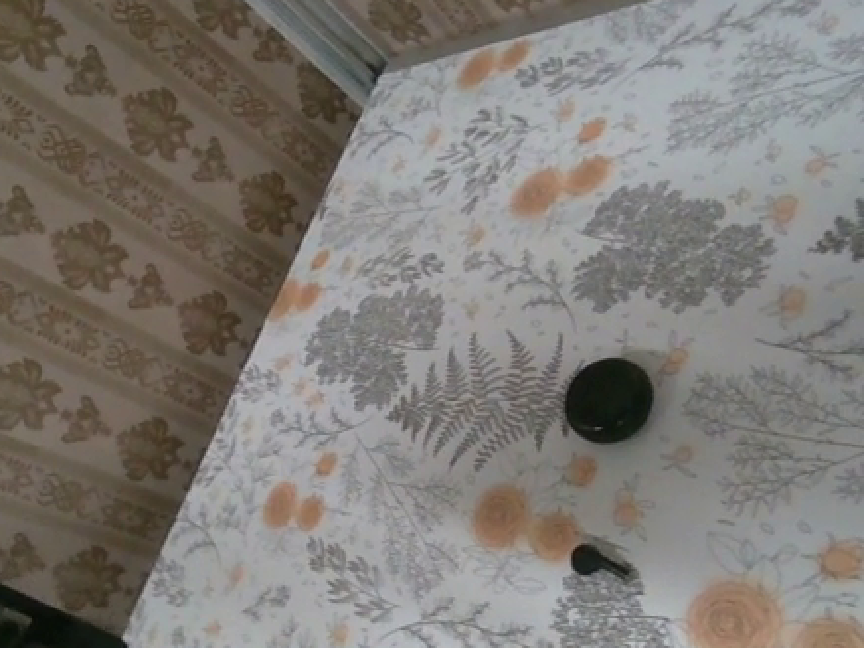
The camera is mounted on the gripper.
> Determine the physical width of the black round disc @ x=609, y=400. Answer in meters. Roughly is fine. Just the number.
0.05
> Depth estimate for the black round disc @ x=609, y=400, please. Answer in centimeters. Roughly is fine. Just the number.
42
